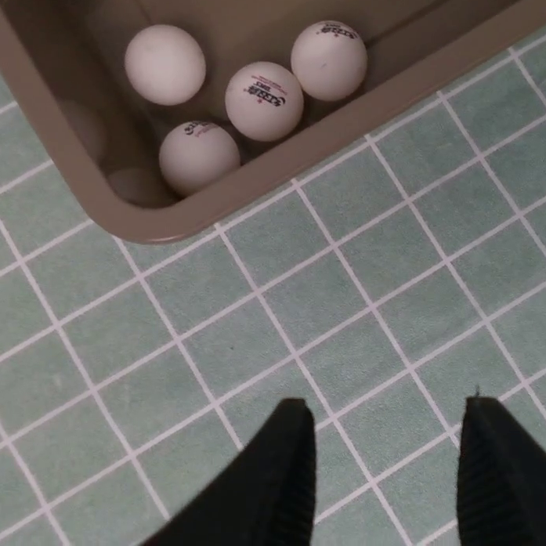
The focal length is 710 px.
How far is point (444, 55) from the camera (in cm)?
30.4
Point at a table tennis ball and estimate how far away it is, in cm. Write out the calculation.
Position in the image: (327, 51)
Endpoints: (298, 79), (362, 41)
Size in pixels = sqrt((362 - 298)^2 + (79 - 41)^2) = 74 px
True size ≈ 3.8 cm
Distance from the camera = focal length * true size / size in pixels = 710 * 3.8 / 74 = 36.5 cm
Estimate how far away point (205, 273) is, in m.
0.38
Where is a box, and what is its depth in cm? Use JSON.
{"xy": [56, 27], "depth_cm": 35.6}
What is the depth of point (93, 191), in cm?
28.9
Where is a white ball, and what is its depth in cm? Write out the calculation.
Position in the image: (164, 57)
Endpoints: (137, 92), (192, 38)
Size in pixels = sqrt((192 - 137)^2 + (92 - 38)^2) = 77 px
True size ≈ 3.9 cm
Distance from the camera = focal length * true size / size in pixels = 710 * 3.9 / 77 = 36.0 cm
